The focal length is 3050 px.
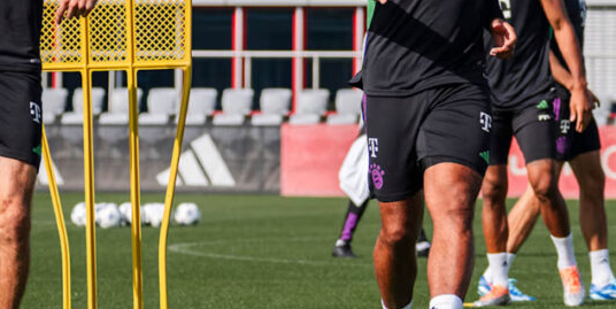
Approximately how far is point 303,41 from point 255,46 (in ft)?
3.53

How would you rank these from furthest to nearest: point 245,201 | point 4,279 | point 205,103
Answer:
point 205,103, point 245,201, point 4,279

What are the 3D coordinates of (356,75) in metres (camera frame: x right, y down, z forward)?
(0.21, -0.33, 12.82)

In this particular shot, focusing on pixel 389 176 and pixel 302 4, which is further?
pixel 302 4

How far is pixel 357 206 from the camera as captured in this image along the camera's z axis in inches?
1043

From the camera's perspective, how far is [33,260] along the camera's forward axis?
83.5 ft

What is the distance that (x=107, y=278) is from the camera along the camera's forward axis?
22.7 meters

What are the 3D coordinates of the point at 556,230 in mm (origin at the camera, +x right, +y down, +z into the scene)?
(1582, 483, 19355)

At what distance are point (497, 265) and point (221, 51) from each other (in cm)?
4578

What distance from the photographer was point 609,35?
207ft

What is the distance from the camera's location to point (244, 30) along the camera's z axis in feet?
214

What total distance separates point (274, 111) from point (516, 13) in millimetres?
38156

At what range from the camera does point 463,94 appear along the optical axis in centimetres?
1201

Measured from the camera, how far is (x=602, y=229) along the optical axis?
20.4 metres

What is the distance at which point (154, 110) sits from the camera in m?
56.3

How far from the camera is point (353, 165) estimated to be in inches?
1042

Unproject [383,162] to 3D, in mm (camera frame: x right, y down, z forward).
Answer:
(297, 32, 12046)

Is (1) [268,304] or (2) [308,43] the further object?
(2) [308,43]

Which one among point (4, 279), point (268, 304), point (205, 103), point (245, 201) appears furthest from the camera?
point (205, 103)

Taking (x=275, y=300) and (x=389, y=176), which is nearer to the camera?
(x=389, y=176)

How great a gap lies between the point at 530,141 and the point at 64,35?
634 cm

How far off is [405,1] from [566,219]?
298 inches

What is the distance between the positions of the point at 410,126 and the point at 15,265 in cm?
163
